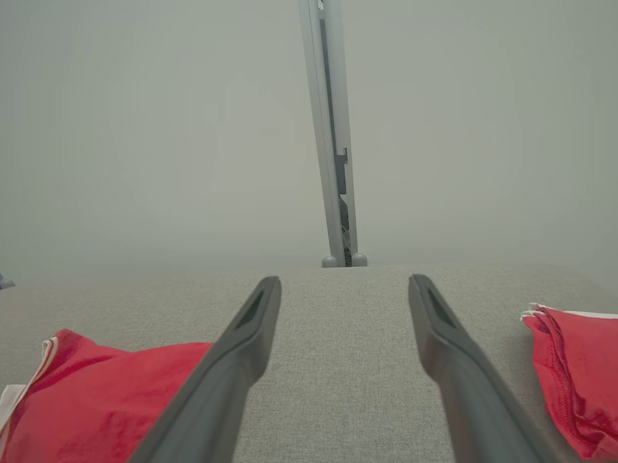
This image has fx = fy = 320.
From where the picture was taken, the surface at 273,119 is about 0.716 meters away.
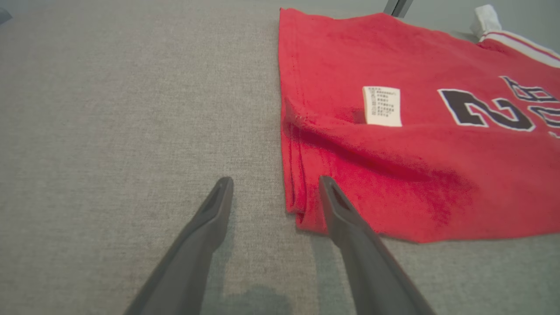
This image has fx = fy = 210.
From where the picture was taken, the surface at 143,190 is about 0.120 meters away.
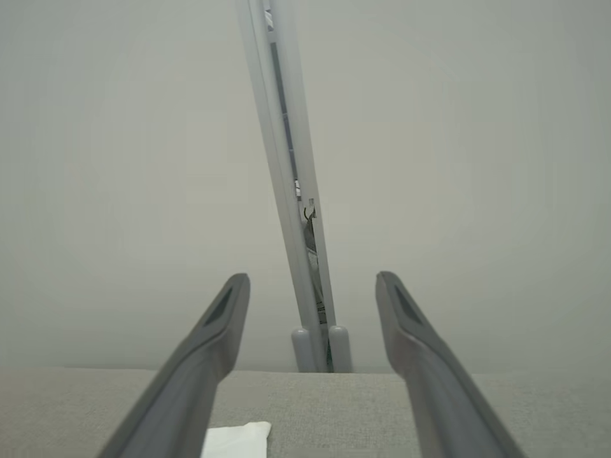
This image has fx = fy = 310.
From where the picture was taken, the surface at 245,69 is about 0.512 meters away.
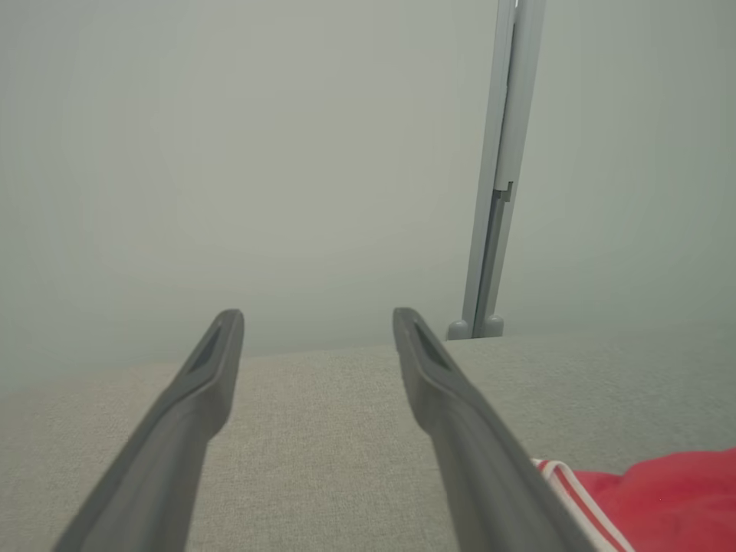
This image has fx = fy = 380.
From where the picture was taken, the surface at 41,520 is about 0.212 meters away.
